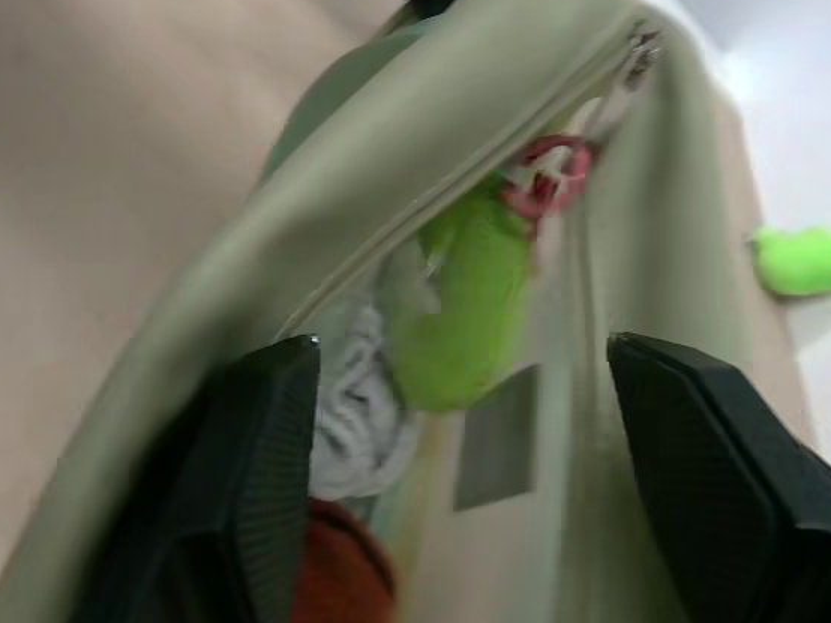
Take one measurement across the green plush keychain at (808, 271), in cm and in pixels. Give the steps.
Actual span ≈ 6.9 cm
Endpoints: (807, 229), (809, 295)
Span in pixels = sqrt((809 - 807)^2 + (295 - 229)^2) = 66 px
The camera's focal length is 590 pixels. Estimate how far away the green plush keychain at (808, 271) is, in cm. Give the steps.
Distance = focal length * actual span / span in pixels = 590 * 6.9 / 66 = 61.7 cm
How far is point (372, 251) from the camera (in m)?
0.096
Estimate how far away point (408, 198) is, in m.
0.095
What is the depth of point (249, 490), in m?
0.062
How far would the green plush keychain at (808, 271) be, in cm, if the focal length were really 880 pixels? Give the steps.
Distance = focal length * actual span / span in pixels = 880 * 6.9 / 66 = 92.0 cm
